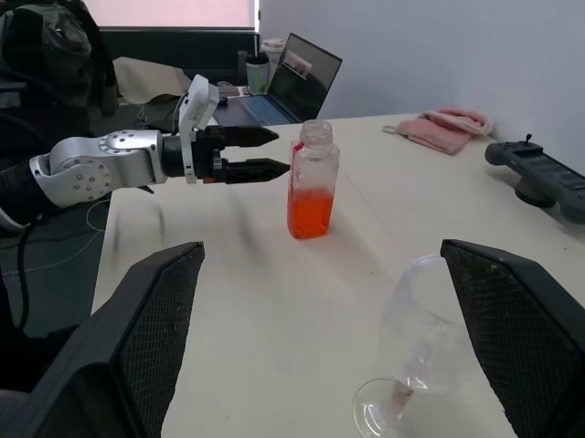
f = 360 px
Operator: Estimate the camera's range to pixel (202, 163). Answer in centimetres.
Robot: 41.5 centimeters
Operator: Let me check the distance from pixel (72, 194) to pixel (428, 385). Answer in centimetres.
Robot: 38.0 centimeters
Operator: What is the distance between the camera and pixel (329, 67)? Answer in centimetres.
Robot: 101.8 centimeters
Operator: Which object lies further away from the lens, pixel (428, 385) or pixel (534, 194)?
Robot: pixel (534, 194)
